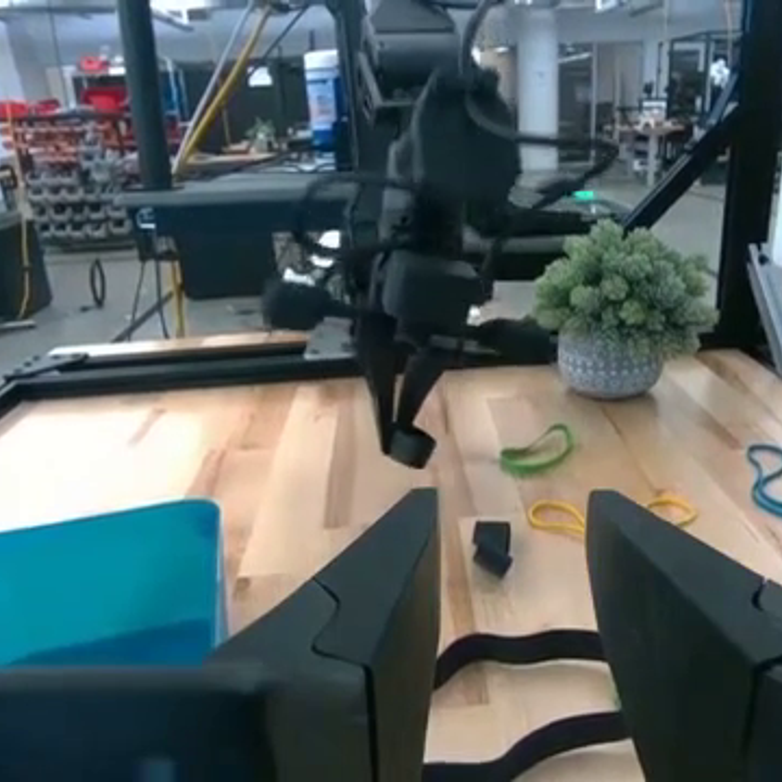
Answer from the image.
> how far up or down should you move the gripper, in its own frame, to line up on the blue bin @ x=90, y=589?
down: 15.5 cm
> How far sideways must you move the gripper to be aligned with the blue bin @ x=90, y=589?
left: 19.2 cm
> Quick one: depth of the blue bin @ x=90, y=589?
35.1 cm
